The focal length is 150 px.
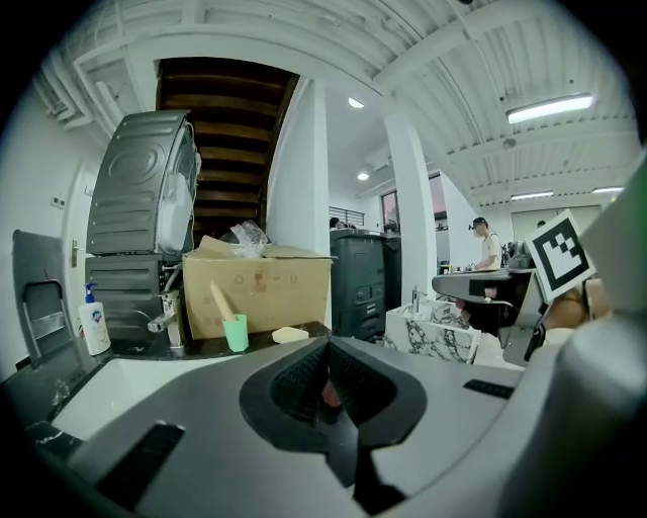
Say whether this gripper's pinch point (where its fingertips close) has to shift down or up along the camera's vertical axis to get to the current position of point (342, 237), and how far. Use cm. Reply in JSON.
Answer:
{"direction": "up", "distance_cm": 21.9}

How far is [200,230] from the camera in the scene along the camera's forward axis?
1912mm

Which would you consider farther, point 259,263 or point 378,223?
point 378,223

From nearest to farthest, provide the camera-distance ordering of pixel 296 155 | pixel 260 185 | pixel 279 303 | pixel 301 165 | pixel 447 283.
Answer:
1. pixel 447 283
2. pixel 279 303
3. pixel 301 165
4. pixel 296 155
5. pixel 260 185

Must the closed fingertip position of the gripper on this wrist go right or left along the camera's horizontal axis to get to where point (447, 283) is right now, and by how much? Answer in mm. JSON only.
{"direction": "right", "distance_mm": 152}

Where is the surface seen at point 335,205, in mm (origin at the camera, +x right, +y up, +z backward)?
(400, 2391, -6482)

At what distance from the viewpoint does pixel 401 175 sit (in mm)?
1215

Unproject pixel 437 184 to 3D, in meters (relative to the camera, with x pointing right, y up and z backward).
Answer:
(4.577, 3.124, -5.115)

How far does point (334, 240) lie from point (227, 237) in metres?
0.965

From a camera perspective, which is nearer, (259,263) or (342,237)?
(259,263)

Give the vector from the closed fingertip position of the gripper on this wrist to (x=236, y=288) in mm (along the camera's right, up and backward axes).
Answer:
(-293, -37, -331)

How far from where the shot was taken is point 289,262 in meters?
0.516

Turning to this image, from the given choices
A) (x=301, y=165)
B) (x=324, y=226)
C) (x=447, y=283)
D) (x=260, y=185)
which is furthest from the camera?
(x=260, y=185)

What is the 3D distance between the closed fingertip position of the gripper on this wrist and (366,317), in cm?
114.6

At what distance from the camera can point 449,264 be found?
461.9 centimetres

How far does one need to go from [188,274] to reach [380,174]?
7.331 meters

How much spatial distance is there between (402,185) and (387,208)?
20.524 ft

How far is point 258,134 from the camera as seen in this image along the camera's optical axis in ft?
4.155

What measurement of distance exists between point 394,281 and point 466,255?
4788mm

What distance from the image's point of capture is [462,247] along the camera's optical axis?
13.668 feet

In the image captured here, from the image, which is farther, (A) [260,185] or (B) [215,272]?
(A) [260,185]

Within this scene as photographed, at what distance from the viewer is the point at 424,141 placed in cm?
150.5

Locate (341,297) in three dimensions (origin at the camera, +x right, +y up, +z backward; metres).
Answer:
(0.111, -0.276, -1.098)

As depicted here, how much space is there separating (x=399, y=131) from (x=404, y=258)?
126.5 cm

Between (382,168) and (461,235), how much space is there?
3878mm

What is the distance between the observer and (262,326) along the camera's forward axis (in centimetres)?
49.5

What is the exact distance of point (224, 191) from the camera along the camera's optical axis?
171.7 cm
